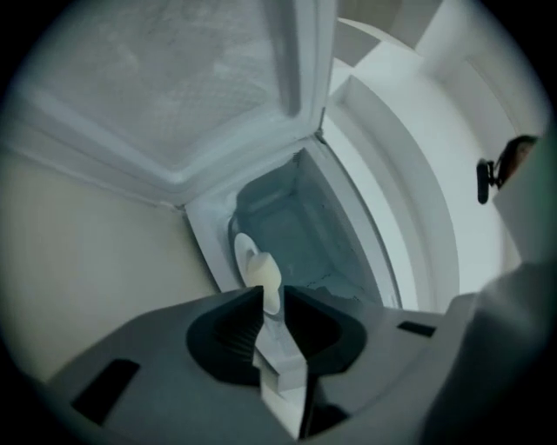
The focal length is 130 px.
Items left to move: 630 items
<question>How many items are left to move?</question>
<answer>There are 630 items left to move.</answer>
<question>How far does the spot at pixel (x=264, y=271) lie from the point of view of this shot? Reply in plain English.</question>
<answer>Close to 190 mm.</answer>
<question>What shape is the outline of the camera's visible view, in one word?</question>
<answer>Round</answer>
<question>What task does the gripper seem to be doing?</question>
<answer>It seems to be putting a pale object into an open bin-like compartment or taking it out.</answer>
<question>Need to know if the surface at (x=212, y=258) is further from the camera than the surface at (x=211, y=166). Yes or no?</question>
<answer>Yes</answer>
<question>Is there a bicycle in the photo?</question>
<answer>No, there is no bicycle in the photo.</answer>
